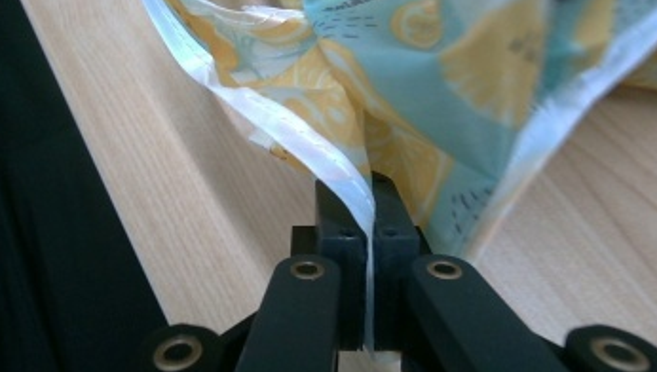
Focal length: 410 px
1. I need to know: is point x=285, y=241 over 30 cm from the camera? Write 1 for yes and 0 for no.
0
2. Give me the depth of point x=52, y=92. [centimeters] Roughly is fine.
~23 cm
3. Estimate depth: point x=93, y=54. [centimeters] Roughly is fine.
~16 cm
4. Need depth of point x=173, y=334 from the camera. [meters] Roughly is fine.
~0.06 m
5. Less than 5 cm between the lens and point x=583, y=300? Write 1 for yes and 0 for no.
0
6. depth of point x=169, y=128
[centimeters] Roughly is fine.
~15 cm
